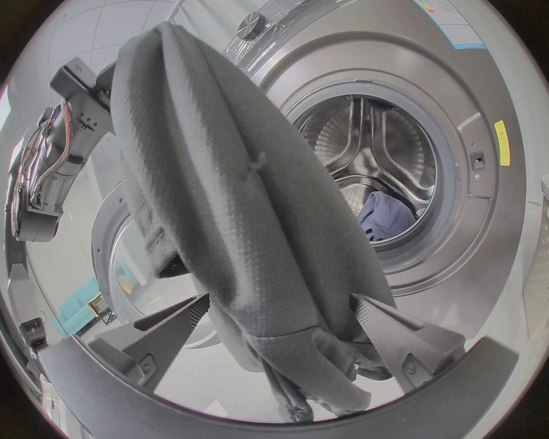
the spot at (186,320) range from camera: 0.066 meters
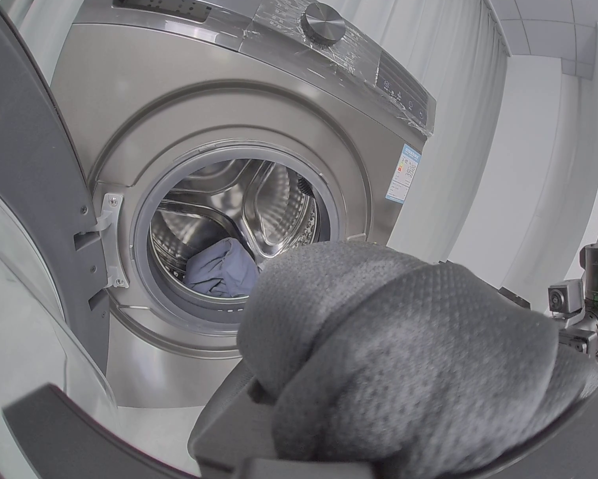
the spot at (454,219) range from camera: 1.736 meters
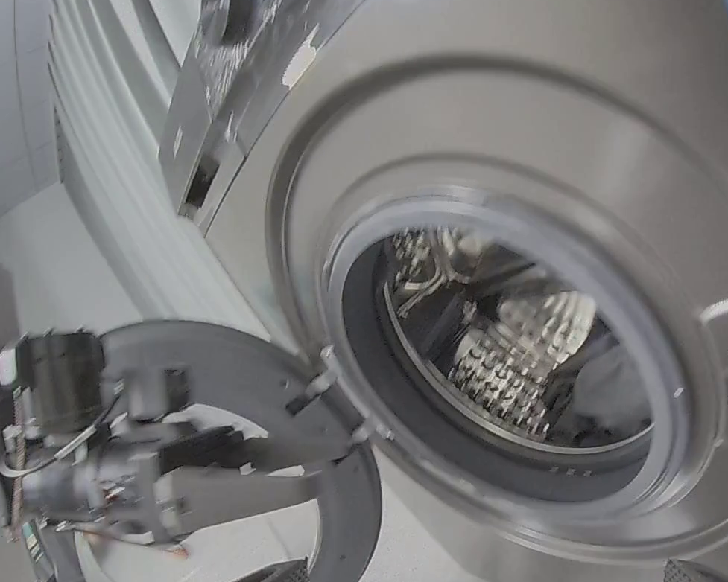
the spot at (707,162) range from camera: 0.108 meters
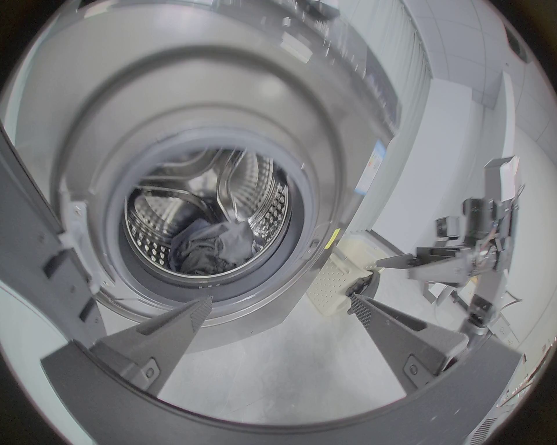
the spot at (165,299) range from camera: 0.205 meters
